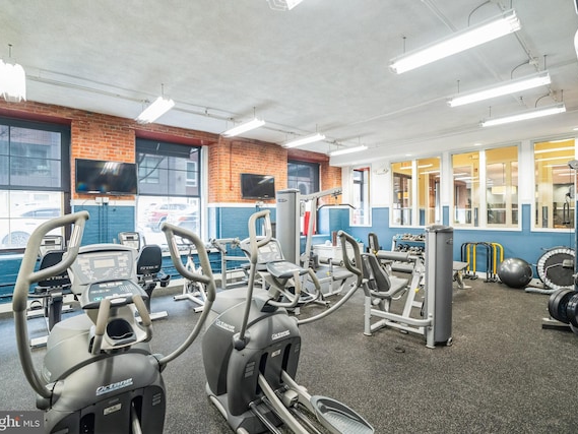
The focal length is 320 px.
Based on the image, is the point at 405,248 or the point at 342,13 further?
the point at 405,248

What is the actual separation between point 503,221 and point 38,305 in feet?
29.2

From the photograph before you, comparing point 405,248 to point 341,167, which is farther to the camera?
point 341,167

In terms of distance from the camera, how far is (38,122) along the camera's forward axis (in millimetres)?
5518

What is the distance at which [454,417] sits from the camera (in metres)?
2.25

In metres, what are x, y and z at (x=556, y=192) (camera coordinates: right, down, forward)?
(5.58, -0.51, 6.40)

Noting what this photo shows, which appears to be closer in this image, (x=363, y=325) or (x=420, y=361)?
(x=420, y=361)

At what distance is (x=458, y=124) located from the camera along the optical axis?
6468 millimetres

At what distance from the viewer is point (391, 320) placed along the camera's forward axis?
161 inches

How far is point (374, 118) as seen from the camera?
612 cm

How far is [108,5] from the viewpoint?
9.44 ft

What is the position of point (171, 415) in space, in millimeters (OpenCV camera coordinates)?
(-863, 1456, 2345)

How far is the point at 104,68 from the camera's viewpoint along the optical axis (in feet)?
13.3

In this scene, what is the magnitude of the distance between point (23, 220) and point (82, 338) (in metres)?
5.18

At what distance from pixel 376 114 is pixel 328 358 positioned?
448 centimetres

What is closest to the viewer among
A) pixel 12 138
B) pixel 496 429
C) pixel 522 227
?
pixel 496 429

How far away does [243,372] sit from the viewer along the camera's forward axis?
2.07m

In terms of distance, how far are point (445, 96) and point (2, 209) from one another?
7.32m

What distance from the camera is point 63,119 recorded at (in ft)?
18.1

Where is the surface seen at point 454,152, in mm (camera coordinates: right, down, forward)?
(4090, -1577, 7643)

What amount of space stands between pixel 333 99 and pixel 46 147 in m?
5.01

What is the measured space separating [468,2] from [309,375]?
12.1 feet

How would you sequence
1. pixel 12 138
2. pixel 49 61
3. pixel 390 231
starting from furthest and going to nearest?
1. pixel 390 231
2. pixel 12 138
3. pixel 49 61
